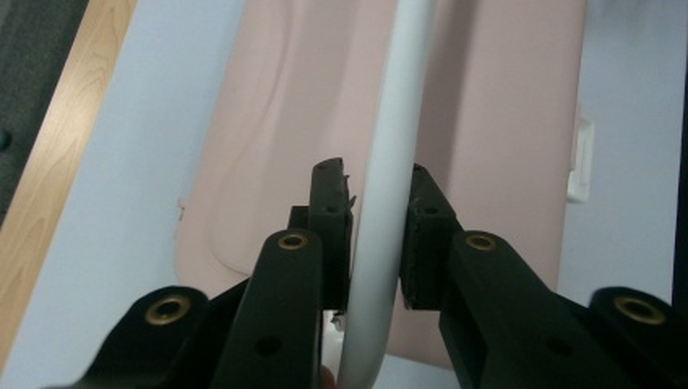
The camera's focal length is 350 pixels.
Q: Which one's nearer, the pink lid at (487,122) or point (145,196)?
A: pink lid at (487,122)
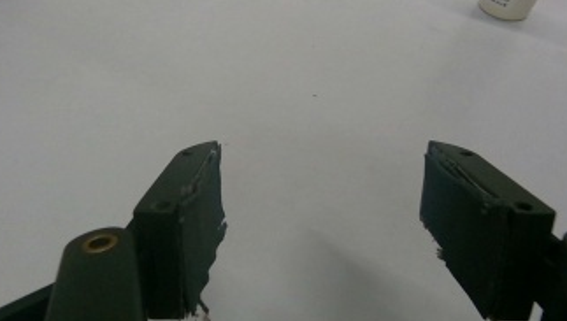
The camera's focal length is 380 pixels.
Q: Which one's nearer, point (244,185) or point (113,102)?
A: point (244,185)
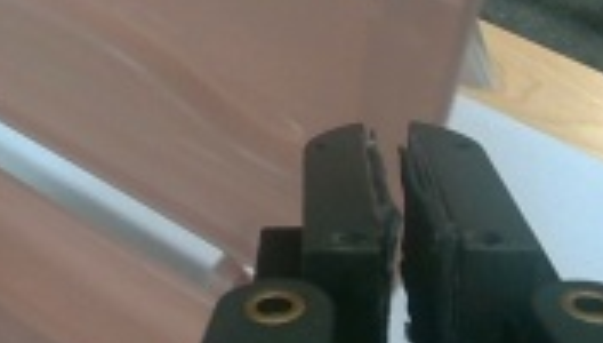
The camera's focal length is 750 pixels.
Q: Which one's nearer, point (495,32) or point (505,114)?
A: point (505,114)
